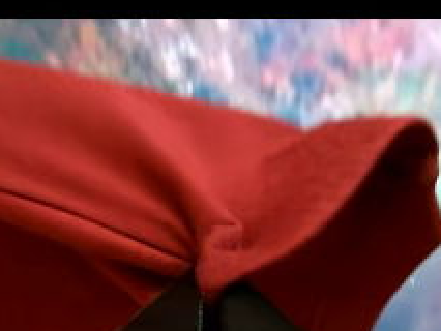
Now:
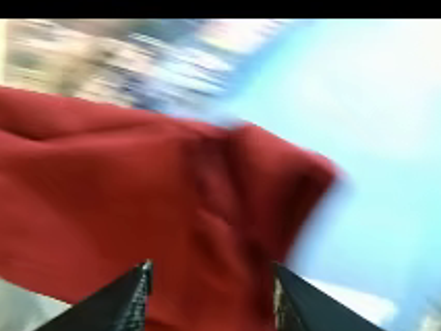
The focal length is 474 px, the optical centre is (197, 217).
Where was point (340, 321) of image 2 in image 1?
on the gripper
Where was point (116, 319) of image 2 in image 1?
on the gripper
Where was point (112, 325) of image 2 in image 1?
on the gripper
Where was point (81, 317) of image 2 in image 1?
on the gripper
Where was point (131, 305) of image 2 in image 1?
on the gripper
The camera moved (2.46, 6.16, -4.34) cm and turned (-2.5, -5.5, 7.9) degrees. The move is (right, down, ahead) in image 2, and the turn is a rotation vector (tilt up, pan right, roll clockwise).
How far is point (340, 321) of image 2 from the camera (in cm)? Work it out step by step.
In image 1: it moves with the camera, so can't triangulate
Depth by eye ≈ 11.7 cm
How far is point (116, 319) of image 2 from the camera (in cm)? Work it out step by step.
In image 1: it moves with the camera, so can't triangulate
Depth by eye ≈ 12.4 cm
